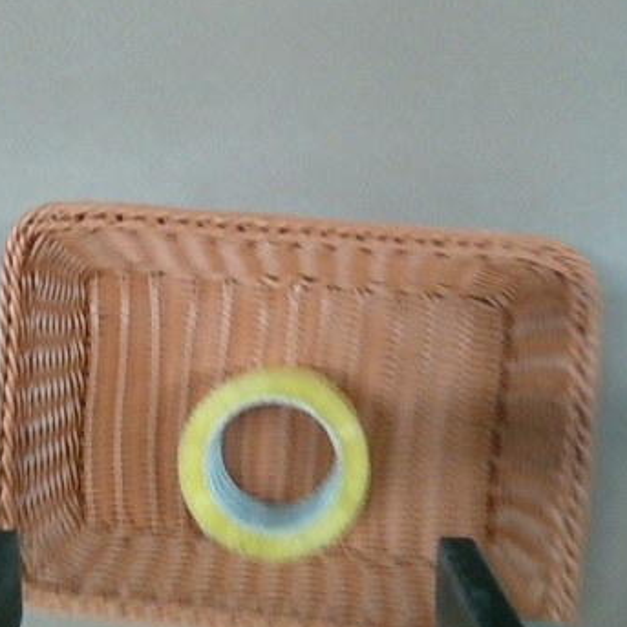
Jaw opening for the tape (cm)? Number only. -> 11.2
